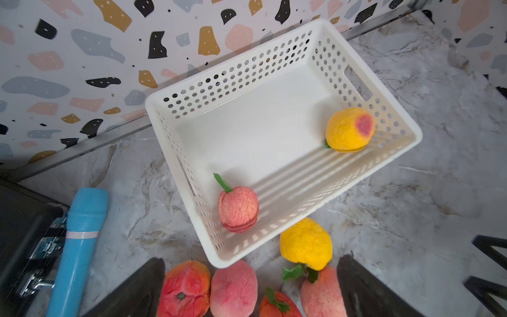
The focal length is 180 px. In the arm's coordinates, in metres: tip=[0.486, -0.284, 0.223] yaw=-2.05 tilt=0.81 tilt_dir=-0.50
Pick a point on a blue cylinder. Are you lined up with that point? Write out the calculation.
Blue cylinder: pixel (79, 247)
Where the gripper would land if lowered vertically: (248, 247)
Offset right in the image ≈ -0.241 m
Offset up in the image ≈ -0.003 m
Image right, in the arm's axes = (cos(yaw), sin(yaw)) = (cos(-2.05), sin(-2.05)) = (-0.461, -0.887)
Image up, in the arm's axes = (-sin(yaw), cos(yaw)) = (0.887, -0.461)
Move = offset right · image right + offset up · image up = -0.241 · (-0.461, -0.887) + (-0.003) · (0.887, -0.461) = (0.108, 0.215) m
Goal = tip + move = (0.486, -0.284) + (0.108, 0.215) = (0.594, -0.069) m
Distance to move = √(0.108² + 0.215²) = 0.241 m
Lined up (within 0.02 m)? 0.241 ≥ 0.02, so no
